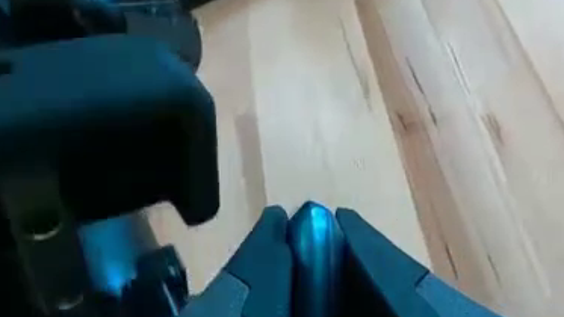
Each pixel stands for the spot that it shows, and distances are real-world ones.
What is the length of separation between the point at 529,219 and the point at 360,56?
16.6 centimetres

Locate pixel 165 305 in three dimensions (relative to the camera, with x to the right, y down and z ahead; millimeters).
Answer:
(-27, 34, 114)

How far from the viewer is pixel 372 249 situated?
8.3cm

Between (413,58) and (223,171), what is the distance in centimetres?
15.9

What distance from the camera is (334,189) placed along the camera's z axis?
0.32m

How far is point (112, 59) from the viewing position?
0.269ft

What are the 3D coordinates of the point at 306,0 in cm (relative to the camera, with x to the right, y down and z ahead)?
(2.0, -13.5, 41.9)

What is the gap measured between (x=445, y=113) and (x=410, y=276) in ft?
0.85

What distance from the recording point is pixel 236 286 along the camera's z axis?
0.07 m

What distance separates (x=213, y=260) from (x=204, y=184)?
248 millimetres

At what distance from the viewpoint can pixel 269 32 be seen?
1.374 ft

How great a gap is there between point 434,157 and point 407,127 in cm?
2.9

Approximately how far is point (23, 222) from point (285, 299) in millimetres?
51

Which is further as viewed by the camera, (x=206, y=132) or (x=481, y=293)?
(x=481, y=293)

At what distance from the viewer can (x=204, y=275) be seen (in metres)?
0.33

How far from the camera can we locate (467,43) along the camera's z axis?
333mm

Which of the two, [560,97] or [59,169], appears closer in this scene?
[59,169]

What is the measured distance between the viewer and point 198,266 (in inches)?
13.19

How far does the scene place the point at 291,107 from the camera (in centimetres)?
37.0

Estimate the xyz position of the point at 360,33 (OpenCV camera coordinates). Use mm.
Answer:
(60, -95, 376)

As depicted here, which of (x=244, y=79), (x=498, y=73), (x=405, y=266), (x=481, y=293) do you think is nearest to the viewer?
(x=405, y=266)

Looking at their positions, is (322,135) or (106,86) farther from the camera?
(322,135)

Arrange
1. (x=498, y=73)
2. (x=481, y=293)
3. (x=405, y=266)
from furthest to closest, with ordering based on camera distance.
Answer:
(x=498, y=73) > (x=481, y=293) > (x=405, y=266)
